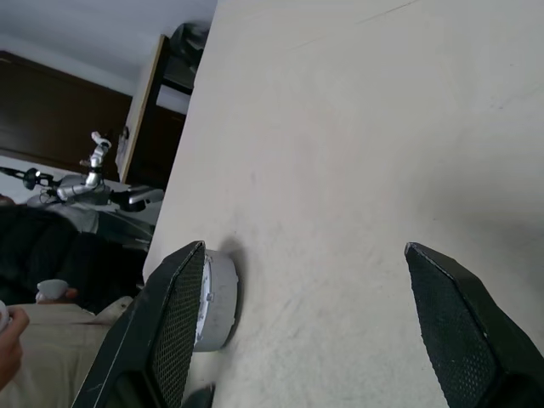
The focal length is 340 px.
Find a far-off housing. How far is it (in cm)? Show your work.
Pixel: (212, 297)
Edges: (212, 351), (224, 254)
Apparent size = sqrt((224 - 212)^2 + (351 - 254)^2) = 98 px
Physical size: about 8.2 cm
Distance from the camera = focal length * physical size / apparent size = 340 * 8.2 / 98 = 28.4 cm
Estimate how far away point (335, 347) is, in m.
0.175
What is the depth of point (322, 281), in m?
0.196
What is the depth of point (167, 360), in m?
0.070
